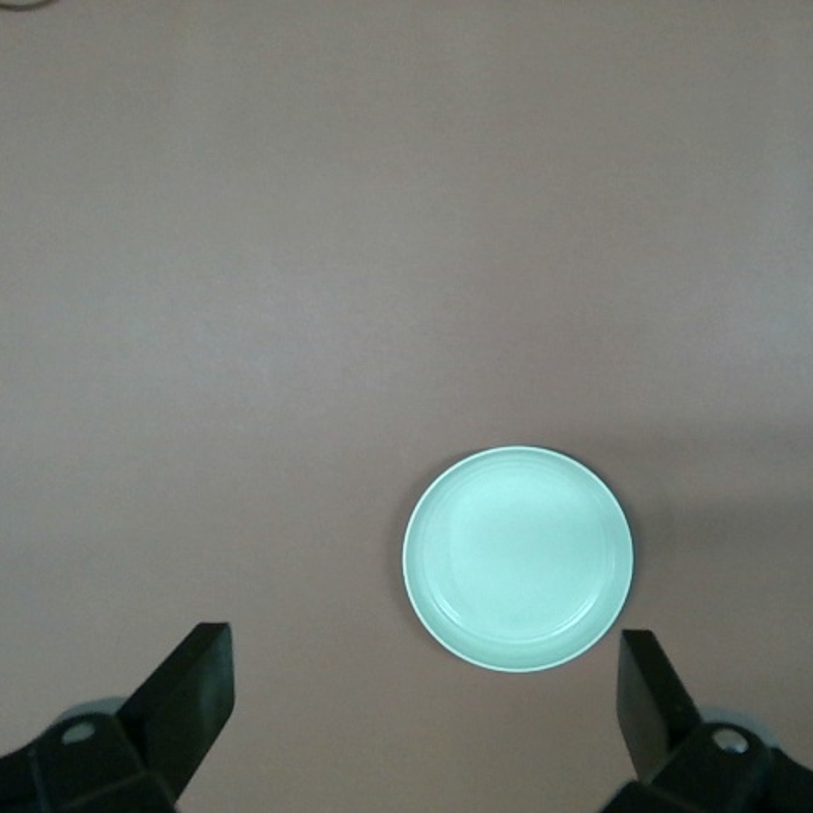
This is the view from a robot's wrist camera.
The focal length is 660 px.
### Camera distance of the green plate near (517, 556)?
a. 6.4 in
b. 23.2 in
c. 12.2 in
b. 23.2 in

### How far left or right should I steer the arm to line up with the green plate?
a. 2.1 in to the left
b. 2.1 in to the right
b. 2.1 in to the right

